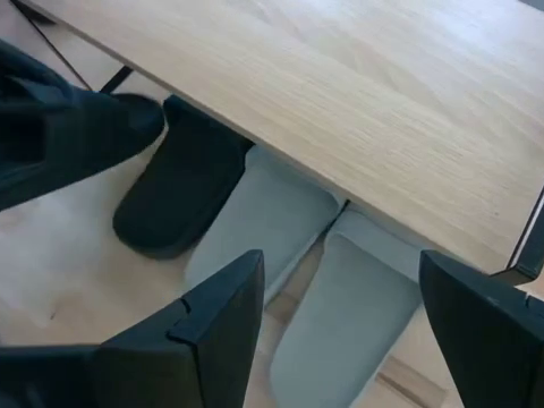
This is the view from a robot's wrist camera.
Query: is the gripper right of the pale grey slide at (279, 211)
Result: yes
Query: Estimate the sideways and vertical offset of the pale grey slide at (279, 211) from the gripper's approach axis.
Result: left 4.5 cm; down 6.6 cm
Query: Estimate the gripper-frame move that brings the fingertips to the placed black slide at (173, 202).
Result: left 14.6 cm; down 6.5 cm; forward 22.8 cm
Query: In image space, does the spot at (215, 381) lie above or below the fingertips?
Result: below
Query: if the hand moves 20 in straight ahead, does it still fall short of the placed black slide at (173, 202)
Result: no
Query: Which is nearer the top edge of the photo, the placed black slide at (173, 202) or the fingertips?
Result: the placed black slide at (173, 202)
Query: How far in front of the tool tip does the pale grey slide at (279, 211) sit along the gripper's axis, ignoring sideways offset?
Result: 20.8 cm
